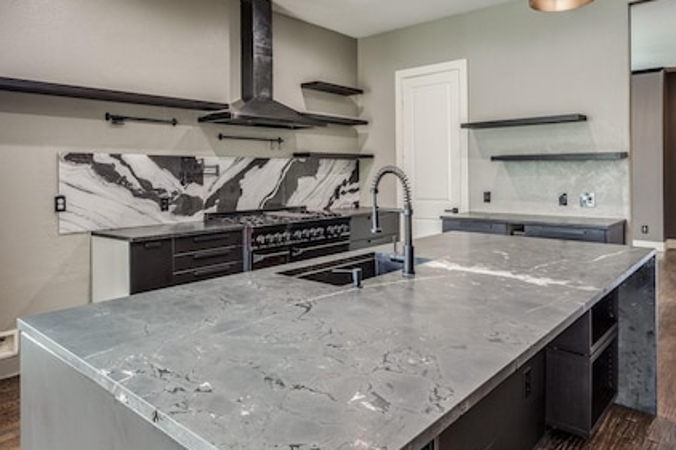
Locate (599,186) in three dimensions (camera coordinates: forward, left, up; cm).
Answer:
(395, -215, 32)

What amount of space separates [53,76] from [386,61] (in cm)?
327

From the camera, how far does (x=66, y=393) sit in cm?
122

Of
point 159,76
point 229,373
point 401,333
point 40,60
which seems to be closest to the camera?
point 229,373

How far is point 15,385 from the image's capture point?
300cm

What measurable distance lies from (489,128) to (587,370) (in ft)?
9.19

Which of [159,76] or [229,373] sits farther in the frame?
[159,76]

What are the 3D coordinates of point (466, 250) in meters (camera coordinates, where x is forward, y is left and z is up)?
(2.39, -0.63, -0.12)

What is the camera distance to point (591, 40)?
12.6 feet

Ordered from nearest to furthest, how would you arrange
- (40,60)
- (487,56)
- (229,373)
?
(229,373)
(40,60)
(487,56)

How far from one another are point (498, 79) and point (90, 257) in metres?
3.70

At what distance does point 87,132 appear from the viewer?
3310mm

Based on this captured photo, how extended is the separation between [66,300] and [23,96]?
4.38 ft

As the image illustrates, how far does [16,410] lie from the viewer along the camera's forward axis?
8.87 feet

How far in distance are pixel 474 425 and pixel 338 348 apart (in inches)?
31.0

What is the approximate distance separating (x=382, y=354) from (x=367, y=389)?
0.17 metres

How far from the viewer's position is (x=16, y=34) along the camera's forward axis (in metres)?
2.93

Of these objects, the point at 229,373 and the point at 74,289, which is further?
the point at 74,289

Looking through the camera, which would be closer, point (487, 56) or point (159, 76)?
point (159, 76)

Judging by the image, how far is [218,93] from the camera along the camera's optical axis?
13.3 feet

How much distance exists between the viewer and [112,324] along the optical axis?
4.38 ft

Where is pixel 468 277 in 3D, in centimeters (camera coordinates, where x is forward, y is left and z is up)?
(182, -49, -19)

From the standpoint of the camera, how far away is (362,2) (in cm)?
423
